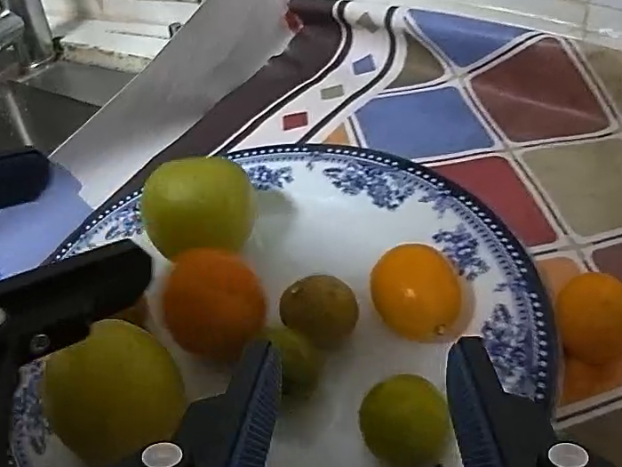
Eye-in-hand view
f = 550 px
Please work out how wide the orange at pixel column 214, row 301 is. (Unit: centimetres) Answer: 3.7 centimetres, roughly.
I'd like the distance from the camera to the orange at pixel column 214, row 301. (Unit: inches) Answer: About 6.9 inches from the camera.
